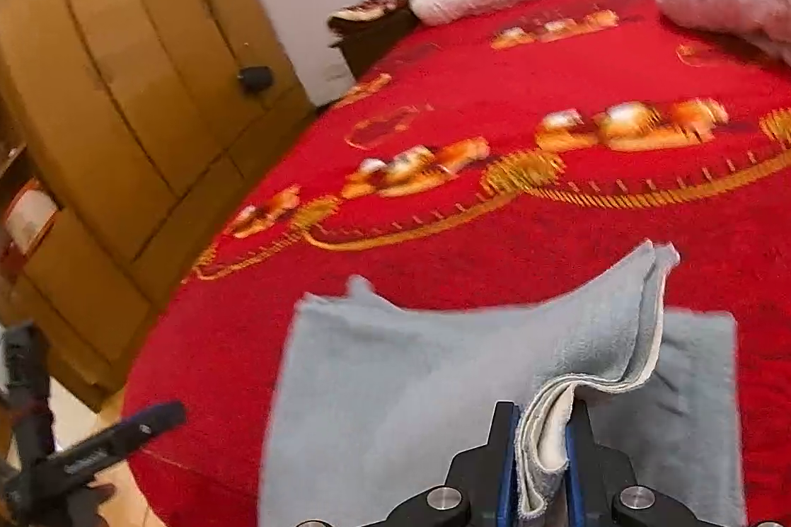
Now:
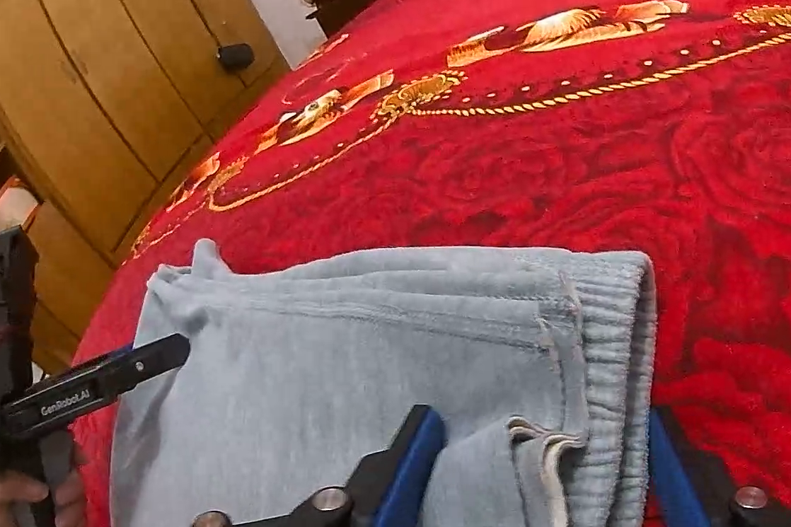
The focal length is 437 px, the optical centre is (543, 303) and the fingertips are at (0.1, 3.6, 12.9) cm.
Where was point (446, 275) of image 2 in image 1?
[633, 332]
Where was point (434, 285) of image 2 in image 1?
[625, 340]
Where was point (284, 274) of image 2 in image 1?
[467, 317]
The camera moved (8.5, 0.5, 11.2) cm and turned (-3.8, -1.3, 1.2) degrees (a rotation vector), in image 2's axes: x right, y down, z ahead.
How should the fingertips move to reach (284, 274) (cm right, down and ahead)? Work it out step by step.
Match in image 1: (467, 317)
Lens distortion: too large to triangulate
Depth ~ 16.5 cm
Right of the camera ~ -11.2 cm
Down from the camera ~ -1.2 cm
From the fingertips = (right, down, depth) - fingertips = (-11.2, -1.2, 16.5) - (0.1, 3.6, 12.9) = (-11.3, -4.8, 3.6) cm
Would the fingertips close on that exact spot? no
